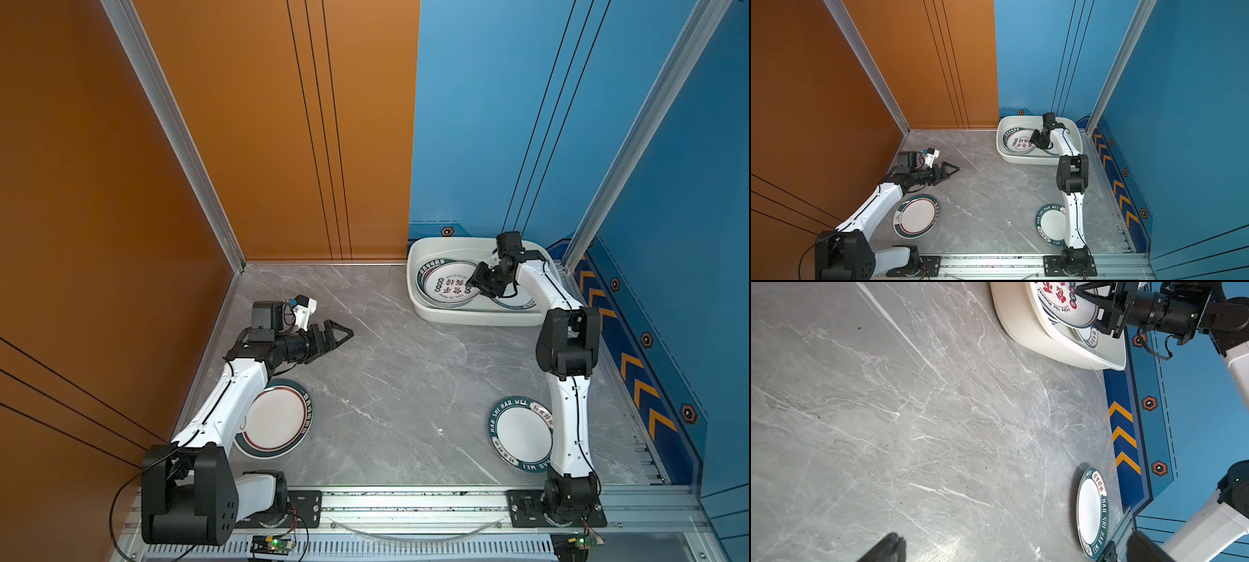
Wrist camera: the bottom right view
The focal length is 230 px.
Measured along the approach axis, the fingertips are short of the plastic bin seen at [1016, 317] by 30.1 cm.
